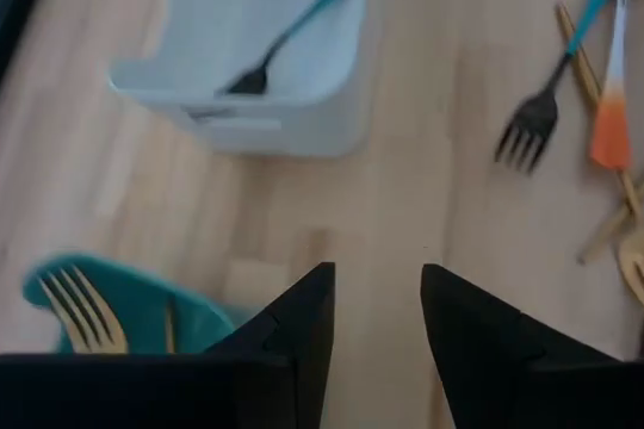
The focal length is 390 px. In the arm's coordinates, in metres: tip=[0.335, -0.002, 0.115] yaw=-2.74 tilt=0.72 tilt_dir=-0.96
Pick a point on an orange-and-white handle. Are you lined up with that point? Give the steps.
Orange-and-white handle: pixel (611, 144)
Where the gripper would land if lowered vertically: (407, 324)
Offset right in the picture ≈ 0.117 m
Offset up in the picture ≈ 0.092 m
Picture right, in the arm's axes = (cos(yaw), sin(yaw)) = (cos(-2.74), sin(-2.74)) = (-0.920, -0.391)
Picture up, in the arm's axes = (-sin(yaw), cos(yaw)) = (0.391, -0.920)
Move = offset right × picture right + offset up × picture up = 0.117 × (-0.920, -0.391) + 0.092 × (0.391, -0.920) = (-0.072, -0.130) m
Goal = tip + move = (0.335, -0.002) + (-0.072, -0.130) = (0.263, -0.132) m
Length of the move = √((-0.072)² + (-0.130)²) = 0.149 m
Lined up (within 0.02 m)? 0.149 ≥ 0.02, so no
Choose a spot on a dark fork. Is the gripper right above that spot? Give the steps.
Dark fork: pixel (531, 125)
Where the gripper would land if lowered vertically: (407, 324)
Offset right in the picture ≈ 0.082 m
Offset up in the picture ≈ 0.115 m
Picture right, in the arm's axes = (cos(yaw), sin(yaw)) = (cos(-2.74), sin(-2.74)) = (-0.920, -0.391)
Picture up, in the arm's axes = (-sin(yaw), cos(yaw)) = (0.391, -0.920)
Move = offset right × picture right + offset up × picture up = 0.082 × (-0.920, -0.391) + 0.115 × (0.391, -0.920) = (-0.030, -0.138) m
Goal = tip + move = (0.335, -0.002) + (-0.030, -0.138) = (0.305, -0.140) m
Length of the move = √((-0.030)² + (-0.138)²) = 0.141 m
Lined up (within 0.02 m)? 0.141 ≥ 0.02, so no
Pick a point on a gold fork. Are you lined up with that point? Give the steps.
Gold fork: pixel (86, 315)
Where the gripper would land if lowered vertically: (407, 324)
Offset right in the picture ≈ -0.157 m
Offset up in the picture ≈ 0.001 m
Picture right, in the arm's axes = (cos(yaw), sin(yaw)) = (cos(-2.74), sin(-2.74)) = (-0.920, -0.391)
Picture up, in the arm's axes = (-sin(yaw), cos(yaw)) = (0.391, -0.920)
Move = offset right × picture right + offset up × picture up = -0.157 × (-0.920, -0.391) + 0.001 × (0.391, -0.920) = (0.145, 0.060) m
Goal = tip + move = (0.335, -0.002) + (0.145, 0.060) = (0.480, 0.058) m
Length of the move = √(0.145² + 0.060²) = 0.157 m
Lined up (within 0.02 m)? 0.157 ≥ 0.02, so no
